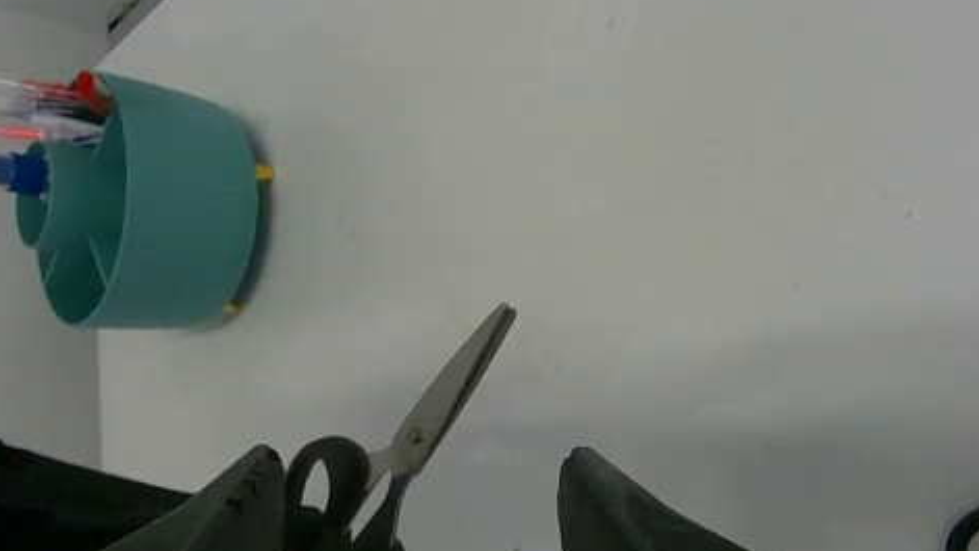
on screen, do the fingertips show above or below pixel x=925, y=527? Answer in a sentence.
The fingertips appear above pixel x=925, y=527 in the picture.
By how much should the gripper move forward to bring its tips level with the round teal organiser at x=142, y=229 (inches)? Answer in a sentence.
The round teal organiser at x=142, y=229 lies ahead of the gripper tips, along the gripper axis, by 9.7 in.
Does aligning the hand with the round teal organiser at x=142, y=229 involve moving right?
no
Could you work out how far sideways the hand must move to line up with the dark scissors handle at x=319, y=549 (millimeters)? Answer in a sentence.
Seen from the wrist camera, the dark scissors handle at x=319, y=549 is offset from the fingertips by 26 mm left.
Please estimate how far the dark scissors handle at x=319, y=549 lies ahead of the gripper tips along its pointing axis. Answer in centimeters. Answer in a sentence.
The approach-axis offset between the TCP and the dark scissors handle at x=319, y=549 is 1.4 cm.
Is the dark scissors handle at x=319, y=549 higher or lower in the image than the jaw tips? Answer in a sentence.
In the image, the dark scissors handle at x=319, y=549 appears lower than the jaw tips.
